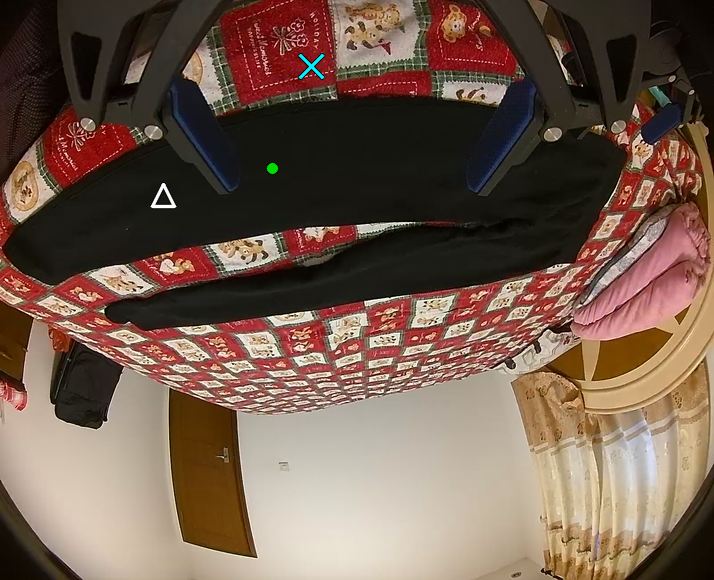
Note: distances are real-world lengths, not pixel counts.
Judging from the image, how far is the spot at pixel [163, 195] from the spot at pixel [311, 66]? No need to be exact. 17 cm
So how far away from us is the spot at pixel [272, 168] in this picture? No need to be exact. 22 cm
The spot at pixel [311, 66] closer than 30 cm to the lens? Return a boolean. true
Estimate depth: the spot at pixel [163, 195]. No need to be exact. 20 cm
